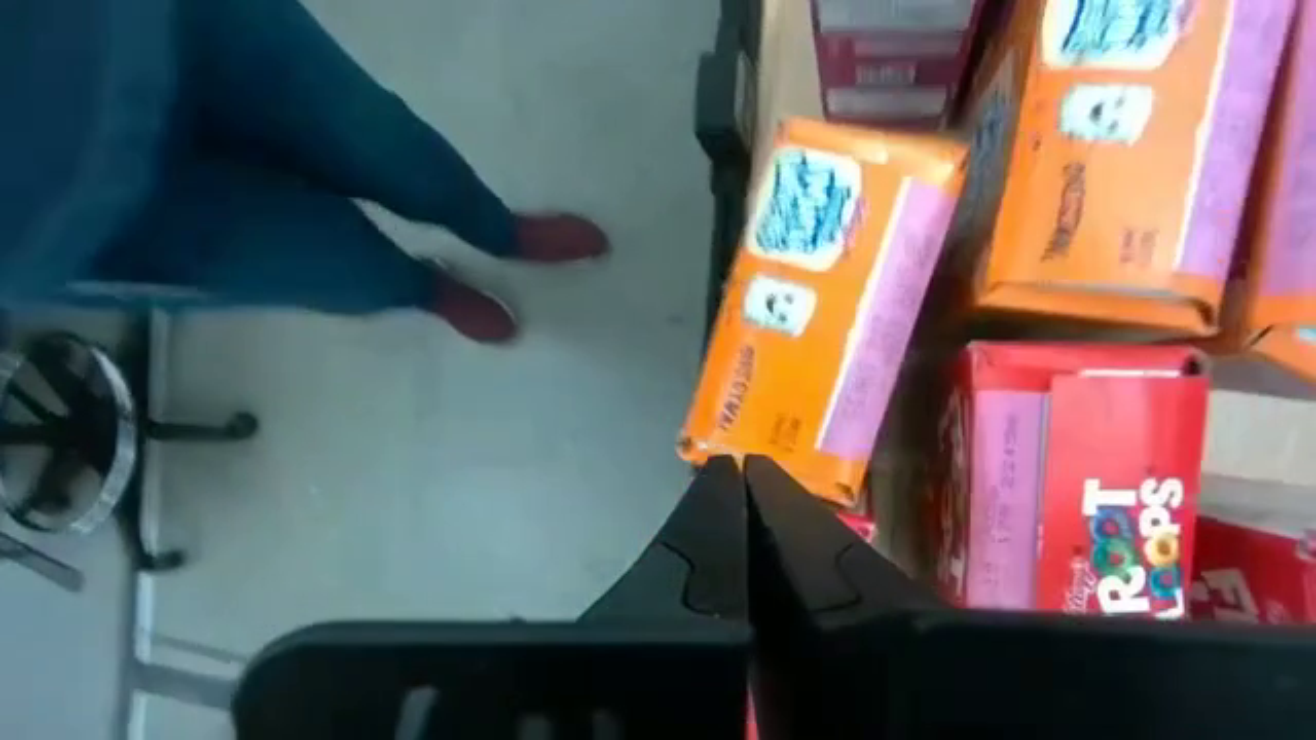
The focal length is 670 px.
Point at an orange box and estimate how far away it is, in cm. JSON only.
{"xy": [852, 204], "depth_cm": 12.7}
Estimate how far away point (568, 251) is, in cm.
126.5
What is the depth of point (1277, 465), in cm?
21.0
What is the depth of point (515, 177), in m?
1.32
